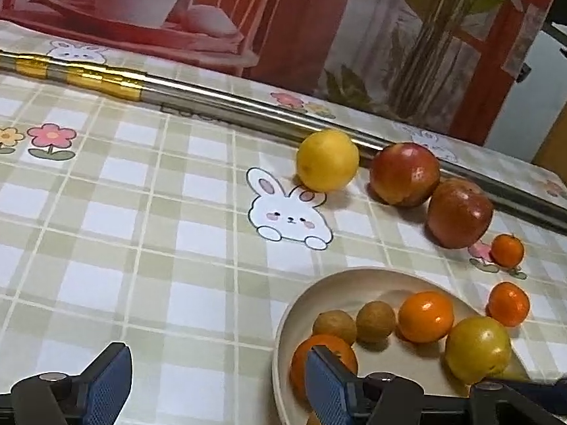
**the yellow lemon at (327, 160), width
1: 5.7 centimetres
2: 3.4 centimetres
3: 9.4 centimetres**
1: 5.7 centimetres

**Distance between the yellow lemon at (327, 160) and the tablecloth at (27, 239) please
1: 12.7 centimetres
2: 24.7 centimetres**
2: 24.7 centimetres

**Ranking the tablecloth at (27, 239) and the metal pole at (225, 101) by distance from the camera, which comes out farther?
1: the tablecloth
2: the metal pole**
2: the metal pole

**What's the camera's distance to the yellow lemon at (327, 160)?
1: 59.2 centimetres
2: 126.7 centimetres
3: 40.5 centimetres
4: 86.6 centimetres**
3: 40.5 centimetres

